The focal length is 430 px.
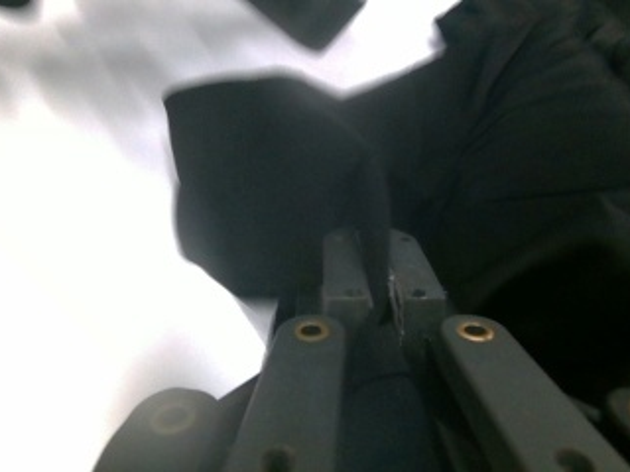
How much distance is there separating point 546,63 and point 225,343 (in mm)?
159

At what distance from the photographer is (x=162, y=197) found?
0.164 metres

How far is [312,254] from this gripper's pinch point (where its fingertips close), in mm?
20

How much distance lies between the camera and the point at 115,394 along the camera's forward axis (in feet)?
0.411

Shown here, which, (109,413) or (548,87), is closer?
(109,413)

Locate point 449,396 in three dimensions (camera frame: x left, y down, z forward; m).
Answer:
(-0.021, 0.025, 0.067)

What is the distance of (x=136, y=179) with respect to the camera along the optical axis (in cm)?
16.9

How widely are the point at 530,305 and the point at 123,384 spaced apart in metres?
0.117

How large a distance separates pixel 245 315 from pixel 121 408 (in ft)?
0.143

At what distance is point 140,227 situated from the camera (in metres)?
0.157

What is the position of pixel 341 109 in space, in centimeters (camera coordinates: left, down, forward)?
(-1.1, -5.0, 16.8)

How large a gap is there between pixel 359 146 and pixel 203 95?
6.9 cm

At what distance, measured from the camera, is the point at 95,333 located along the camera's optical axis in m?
0.135

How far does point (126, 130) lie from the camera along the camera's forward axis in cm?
18.3

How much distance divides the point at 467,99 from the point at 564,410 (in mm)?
143

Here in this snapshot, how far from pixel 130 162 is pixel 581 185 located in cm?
16.2

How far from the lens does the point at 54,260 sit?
5.88 inches

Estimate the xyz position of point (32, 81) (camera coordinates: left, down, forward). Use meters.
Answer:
(0.129, -0.071, 0.198)

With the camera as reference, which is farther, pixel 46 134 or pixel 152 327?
pixel 46 134

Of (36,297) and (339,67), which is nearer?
(36,297)

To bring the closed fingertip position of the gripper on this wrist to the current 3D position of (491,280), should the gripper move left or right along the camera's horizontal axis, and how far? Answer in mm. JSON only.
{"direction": "right", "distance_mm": 38}

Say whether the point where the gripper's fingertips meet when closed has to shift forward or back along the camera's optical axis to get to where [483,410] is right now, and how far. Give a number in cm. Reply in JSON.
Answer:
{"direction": "back", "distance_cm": 5.8}

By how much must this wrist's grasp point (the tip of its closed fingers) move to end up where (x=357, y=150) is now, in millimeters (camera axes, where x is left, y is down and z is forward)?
(-2, -35, 30)

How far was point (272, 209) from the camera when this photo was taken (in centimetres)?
13.9

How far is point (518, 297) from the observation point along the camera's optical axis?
0.114m
